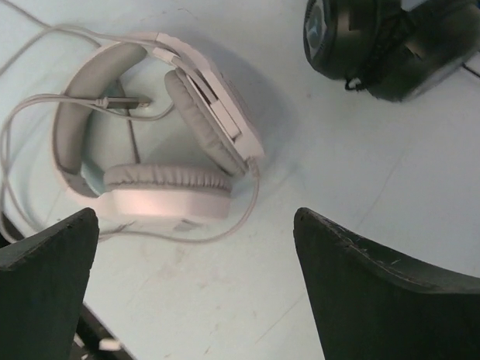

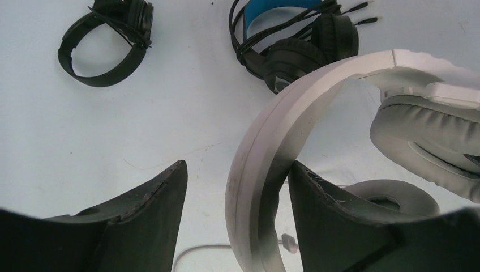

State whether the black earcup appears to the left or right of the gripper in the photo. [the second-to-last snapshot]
right
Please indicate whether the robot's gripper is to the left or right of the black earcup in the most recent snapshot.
left
